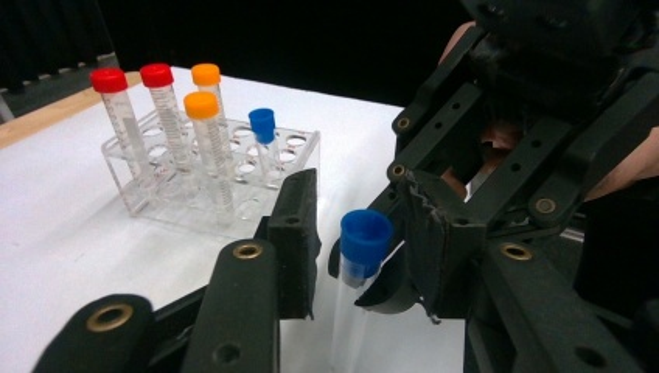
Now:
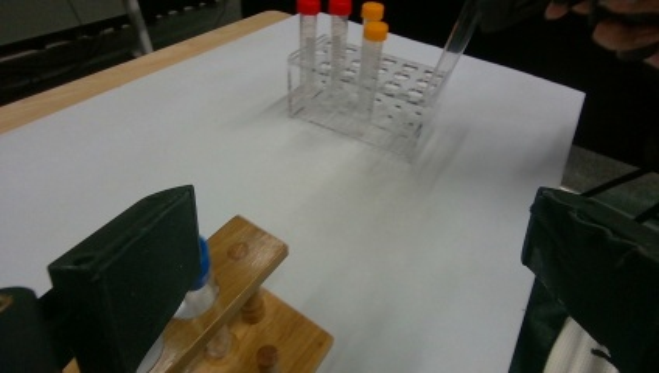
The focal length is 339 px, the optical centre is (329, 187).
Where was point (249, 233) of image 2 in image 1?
out of view
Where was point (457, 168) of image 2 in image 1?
hidden
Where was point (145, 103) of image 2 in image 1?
out of view
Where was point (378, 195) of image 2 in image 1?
hidden
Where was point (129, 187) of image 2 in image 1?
out of view
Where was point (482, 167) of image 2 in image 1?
hidden
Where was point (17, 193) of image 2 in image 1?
out of view
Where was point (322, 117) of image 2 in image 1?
[173, 212]
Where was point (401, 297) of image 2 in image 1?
out of view
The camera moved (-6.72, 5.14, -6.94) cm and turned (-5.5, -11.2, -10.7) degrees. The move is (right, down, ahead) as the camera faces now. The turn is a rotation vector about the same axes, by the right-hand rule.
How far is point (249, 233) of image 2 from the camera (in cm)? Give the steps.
Match in image 1: out of view, so can't triangulate
Depth by eye ≈ 17.4 cm
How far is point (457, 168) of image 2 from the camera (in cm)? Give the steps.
Match in image 1: hidden, so can't triangulate
Depth by eye ≈ 35.1 cm
